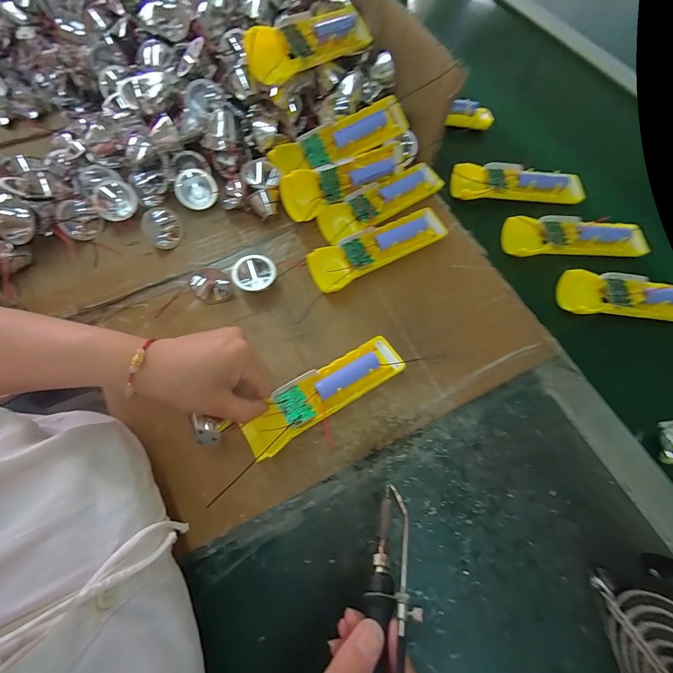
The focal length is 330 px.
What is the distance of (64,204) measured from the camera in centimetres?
35.1

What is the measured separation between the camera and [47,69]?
0.427 metres

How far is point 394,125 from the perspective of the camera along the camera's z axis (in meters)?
0.375

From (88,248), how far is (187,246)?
0.348 feet

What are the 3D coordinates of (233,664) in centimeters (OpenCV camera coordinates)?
(-8.0, 25.3, 25.9)

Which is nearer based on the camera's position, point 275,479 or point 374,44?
point 275,479

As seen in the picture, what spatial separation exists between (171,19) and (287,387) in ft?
1.406

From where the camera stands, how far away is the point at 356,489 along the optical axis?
30.7cm

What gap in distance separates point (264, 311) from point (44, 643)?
0.917 feet

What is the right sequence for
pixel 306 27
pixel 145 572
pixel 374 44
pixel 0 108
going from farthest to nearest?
1. pixel 0 108
2. pixel 374 44
3. pixel 306 27
4. pixel 145 572

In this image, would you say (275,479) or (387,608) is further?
(275,479)

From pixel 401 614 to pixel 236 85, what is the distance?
1.575ft

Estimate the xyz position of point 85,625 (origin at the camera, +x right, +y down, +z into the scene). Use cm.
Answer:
(-12.1, 13.9, 16.1)

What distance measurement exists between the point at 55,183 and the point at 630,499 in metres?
0.618

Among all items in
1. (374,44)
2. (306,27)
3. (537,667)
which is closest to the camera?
(537,667)

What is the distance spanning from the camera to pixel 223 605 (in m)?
0.275

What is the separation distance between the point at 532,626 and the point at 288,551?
0.658 ft

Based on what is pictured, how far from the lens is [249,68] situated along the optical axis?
33.2cm

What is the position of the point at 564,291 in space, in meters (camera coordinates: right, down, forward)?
(0.247, -0.048, 0.362)

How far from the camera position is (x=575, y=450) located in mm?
306

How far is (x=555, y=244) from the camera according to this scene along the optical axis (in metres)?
0.370

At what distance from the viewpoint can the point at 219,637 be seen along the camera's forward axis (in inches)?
10.49
